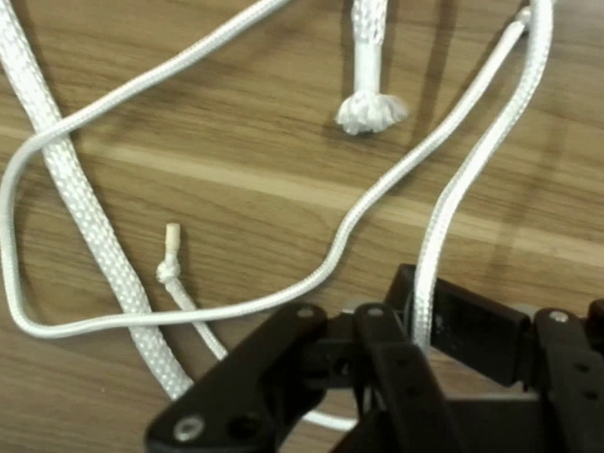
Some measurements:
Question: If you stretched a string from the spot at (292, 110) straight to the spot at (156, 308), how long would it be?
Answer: I'd say 13cm.

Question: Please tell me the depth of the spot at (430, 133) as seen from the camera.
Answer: The camera is 21cm from the spot at (430, 133).

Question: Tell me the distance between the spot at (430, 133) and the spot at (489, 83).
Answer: Around 3cm, point to point.

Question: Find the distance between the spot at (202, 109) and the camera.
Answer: The depth is 22cm.

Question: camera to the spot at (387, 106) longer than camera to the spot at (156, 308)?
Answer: No

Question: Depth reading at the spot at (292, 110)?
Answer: Depth: 21cm.

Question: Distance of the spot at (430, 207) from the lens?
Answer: The spot at (430, 207) sits about 22cm away.

